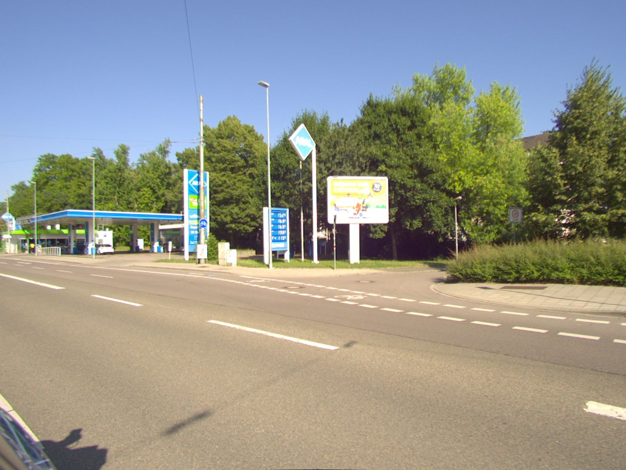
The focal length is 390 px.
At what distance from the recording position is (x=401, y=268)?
24.1 metres

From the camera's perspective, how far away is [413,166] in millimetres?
26513

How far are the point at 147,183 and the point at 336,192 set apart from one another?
66.0 m

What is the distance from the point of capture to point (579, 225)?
16491 millimetres

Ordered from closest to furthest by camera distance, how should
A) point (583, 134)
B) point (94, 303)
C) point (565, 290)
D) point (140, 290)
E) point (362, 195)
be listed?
point (94, 303)
point (565, 290)
point (140, 290)
point (583, 134)
point (362, 195)

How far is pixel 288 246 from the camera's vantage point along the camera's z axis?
25.1 meters

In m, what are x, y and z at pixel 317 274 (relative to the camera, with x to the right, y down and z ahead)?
(0.24, 2.02, 20.33)

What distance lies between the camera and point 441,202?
26.4 meters

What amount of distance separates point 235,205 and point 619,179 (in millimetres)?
36793

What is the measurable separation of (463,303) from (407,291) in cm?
320

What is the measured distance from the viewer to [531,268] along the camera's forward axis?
12604mm

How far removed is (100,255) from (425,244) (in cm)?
4366

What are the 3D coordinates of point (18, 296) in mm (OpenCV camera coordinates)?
(-9128, 1845, 12277)

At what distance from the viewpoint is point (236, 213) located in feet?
138

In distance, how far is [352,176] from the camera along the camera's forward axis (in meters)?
24.7

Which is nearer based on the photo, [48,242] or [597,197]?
[597,197]

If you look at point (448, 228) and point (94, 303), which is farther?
point (448, 228)

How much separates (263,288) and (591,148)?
13444 mm

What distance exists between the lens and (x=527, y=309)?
9.24m

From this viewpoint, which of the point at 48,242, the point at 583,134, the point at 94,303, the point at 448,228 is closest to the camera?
the point at 94,303

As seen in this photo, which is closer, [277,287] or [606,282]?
[606,282]

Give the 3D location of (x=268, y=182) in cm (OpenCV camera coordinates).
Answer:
(-299, -346, 2670)

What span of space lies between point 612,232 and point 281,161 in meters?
19.2
